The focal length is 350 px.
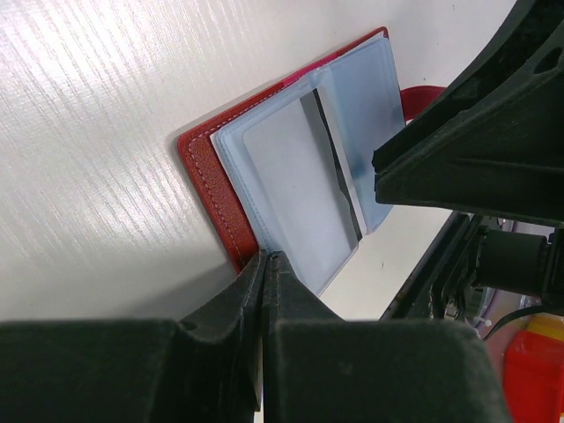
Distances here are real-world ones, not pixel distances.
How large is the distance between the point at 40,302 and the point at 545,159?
0.175 metres

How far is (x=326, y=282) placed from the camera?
17.7 cm

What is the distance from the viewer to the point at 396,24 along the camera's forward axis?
0.722 ft

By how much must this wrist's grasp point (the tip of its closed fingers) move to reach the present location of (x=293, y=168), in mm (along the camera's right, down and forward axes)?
(10, -39, 3)

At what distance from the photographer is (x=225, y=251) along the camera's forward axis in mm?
141

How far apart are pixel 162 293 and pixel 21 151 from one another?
61 millimetres

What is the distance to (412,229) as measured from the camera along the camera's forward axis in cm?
27.0

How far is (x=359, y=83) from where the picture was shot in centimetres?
18.3

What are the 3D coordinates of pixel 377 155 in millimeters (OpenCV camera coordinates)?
(48, -31, 177)

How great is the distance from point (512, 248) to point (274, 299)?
337 millimetres

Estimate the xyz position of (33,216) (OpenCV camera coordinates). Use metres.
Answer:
(-0.069, 0.000, 0.093)

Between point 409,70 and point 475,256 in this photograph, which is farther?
point 475,256

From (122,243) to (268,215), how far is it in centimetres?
5.7

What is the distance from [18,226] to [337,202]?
13.1 centimetres

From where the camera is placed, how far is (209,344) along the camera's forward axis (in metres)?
0.049

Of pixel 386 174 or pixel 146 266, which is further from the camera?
pixel 386 174

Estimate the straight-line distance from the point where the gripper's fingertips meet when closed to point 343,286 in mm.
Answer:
75

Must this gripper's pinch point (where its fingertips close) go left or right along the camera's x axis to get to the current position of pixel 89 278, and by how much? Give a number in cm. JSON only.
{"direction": "left", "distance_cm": 5.3}

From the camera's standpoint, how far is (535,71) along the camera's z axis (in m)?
0.118

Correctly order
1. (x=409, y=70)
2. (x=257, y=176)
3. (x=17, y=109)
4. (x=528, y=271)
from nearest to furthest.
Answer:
(x=17, y=109), (x=257, y=176), (x=409, y=70), (x=528, y=271)

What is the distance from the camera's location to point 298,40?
15.8 centimetres

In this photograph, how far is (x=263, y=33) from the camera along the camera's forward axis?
14.4 cm

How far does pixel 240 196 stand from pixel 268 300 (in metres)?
0.054

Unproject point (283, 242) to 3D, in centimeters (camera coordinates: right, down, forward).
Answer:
(0.0, 1.2, 15.2)

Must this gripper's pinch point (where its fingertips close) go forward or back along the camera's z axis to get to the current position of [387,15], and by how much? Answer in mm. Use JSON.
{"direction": "forward", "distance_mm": 62}

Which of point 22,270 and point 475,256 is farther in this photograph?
point 475,256

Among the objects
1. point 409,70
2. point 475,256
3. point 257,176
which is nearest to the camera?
point 257,176
